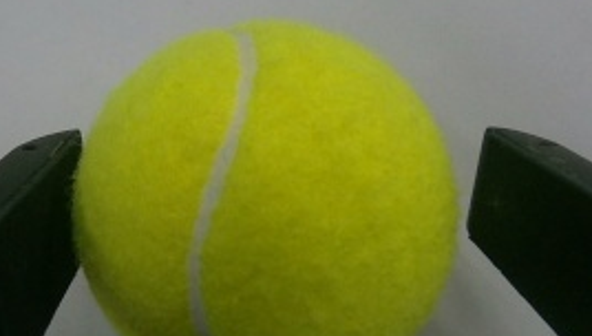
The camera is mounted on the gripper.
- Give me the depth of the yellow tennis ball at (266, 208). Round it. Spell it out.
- Six centimetres.
